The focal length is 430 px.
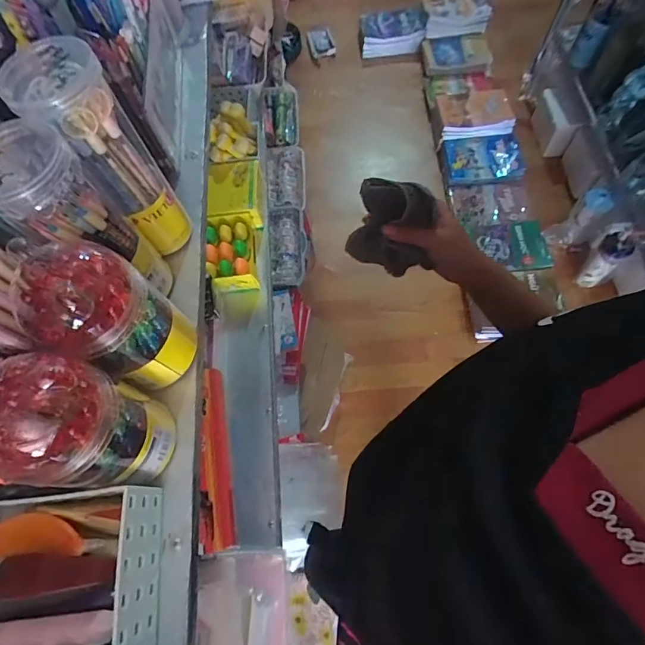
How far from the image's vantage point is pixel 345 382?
1.362m

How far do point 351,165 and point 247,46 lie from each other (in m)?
0.820

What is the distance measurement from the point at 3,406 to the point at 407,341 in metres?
1.295

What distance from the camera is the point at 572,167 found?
5.338 ft

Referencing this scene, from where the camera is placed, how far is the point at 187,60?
55.8 centimetres

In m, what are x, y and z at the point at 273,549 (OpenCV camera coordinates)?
(-0.073, 0.338, 0.639)

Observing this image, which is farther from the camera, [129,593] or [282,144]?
[282,144]

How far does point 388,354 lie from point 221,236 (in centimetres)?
76.7

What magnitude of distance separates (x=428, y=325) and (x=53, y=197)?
1.290 meters

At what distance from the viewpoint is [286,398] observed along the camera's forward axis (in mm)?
1135

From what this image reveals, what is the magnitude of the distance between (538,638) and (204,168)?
49.1 cm

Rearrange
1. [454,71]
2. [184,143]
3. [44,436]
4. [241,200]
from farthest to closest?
1. [454,71]
2. [241,200]
3. [184,143]
4. [44,436]

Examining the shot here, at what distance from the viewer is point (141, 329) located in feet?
1.046

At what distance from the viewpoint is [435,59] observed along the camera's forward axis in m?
1.798

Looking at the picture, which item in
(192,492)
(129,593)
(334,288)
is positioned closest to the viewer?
(129,593)

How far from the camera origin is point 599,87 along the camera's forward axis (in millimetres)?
1292

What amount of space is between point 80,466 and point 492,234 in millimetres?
1486

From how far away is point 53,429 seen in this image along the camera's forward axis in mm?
254

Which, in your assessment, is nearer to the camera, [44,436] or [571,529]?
[571,529]

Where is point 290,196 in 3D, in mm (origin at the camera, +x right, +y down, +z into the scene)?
(-98, -383, 1302)

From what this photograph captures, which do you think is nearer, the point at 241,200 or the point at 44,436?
the point at 44,436

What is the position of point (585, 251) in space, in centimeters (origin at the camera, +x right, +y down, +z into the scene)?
(90.5, -24.5, 148.0)

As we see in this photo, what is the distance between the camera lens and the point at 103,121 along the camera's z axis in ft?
1.034
